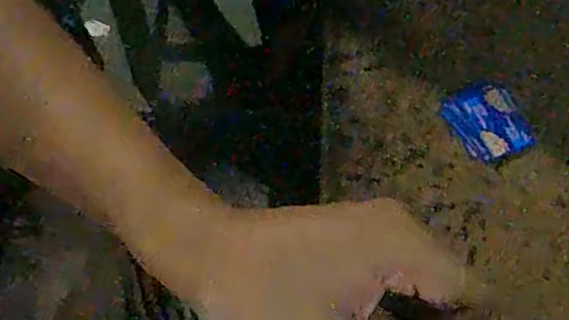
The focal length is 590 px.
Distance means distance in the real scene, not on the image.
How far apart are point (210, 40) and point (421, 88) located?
0.511ft

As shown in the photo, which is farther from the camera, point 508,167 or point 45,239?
point 508,167

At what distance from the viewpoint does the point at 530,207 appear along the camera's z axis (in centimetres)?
38.8

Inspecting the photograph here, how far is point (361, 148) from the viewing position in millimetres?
423

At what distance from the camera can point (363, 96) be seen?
427 millimetres

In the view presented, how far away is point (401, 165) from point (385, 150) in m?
0.016

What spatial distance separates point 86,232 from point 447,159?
0.788 ft

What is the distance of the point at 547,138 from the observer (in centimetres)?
39.1

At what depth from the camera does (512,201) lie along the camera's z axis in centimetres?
39.2

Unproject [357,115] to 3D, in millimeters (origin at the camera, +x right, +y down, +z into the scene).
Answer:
(54, -32, 425)

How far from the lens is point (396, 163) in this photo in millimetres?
417

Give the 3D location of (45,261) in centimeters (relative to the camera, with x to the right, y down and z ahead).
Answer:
(-11.9, 5.1, 30.6)

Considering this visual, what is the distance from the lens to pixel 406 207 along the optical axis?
412mm

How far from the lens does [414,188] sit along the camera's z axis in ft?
1.350

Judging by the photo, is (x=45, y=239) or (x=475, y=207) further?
(x=475, y=207)

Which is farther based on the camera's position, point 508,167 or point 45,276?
point 508,167

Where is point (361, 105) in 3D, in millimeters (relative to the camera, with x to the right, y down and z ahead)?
(57, -40, 426)

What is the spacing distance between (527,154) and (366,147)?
0.113m

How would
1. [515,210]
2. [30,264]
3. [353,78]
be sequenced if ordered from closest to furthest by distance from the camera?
[30,264] → [515,210] → [353,78]

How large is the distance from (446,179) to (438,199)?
1.5 centimetres

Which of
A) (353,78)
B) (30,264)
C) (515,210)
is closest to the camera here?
(30,264)

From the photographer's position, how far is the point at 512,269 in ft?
1.248

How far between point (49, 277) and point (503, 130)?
297 millimetres
